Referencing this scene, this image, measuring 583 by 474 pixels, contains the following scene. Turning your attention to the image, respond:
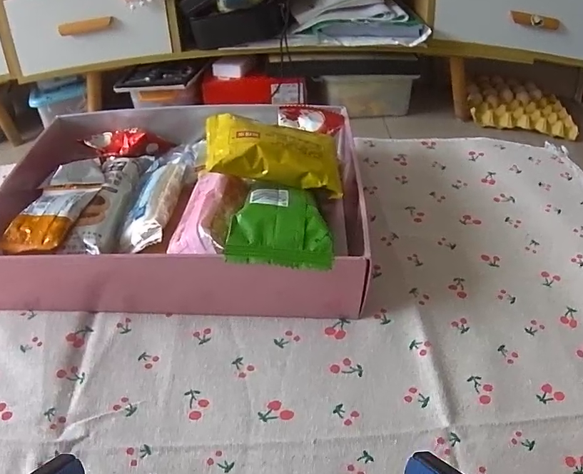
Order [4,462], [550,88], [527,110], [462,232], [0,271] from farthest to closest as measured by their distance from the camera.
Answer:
[550,88], [527,110], [462,232], [0,271], [4,462]

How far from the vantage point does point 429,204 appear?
400 millimetres

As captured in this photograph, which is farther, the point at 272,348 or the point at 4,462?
the point at 272,348

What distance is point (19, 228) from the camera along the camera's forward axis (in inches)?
12.49

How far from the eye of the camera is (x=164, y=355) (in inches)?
11.21

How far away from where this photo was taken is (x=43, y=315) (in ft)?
0.999

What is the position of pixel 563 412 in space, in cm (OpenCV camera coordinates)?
(14.9, 8.7, 24.9)

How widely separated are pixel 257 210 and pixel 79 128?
0.239m

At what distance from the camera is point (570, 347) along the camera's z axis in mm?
285

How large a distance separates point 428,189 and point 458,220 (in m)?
0.043

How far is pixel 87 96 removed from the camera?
118.1cm

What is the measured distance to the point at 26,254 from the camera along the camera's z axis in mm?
308

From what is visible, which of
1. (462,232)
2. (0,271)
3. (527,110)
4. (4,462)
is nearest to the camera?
(4,462)

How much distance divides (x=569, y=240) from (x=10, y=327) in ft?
1.279

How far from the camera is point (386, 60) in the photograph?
3.689ft

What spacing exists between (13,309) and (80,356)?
0.068 m

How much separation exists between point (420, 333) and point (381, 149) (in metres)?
0.213

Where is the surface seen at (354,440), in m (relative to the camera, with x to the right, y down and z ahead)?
(0.031, 0.097, 0.242)

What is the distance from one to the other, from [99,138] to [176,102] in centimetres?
79.6

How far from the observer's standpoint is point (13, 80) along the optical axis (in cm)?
118.0

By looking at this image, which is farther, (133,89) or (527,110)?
(527,110)

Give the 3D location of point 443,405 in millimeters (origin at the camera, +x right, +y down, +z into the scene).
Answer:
(79, 84, 256)

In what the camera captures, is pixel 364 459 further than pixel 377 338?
No
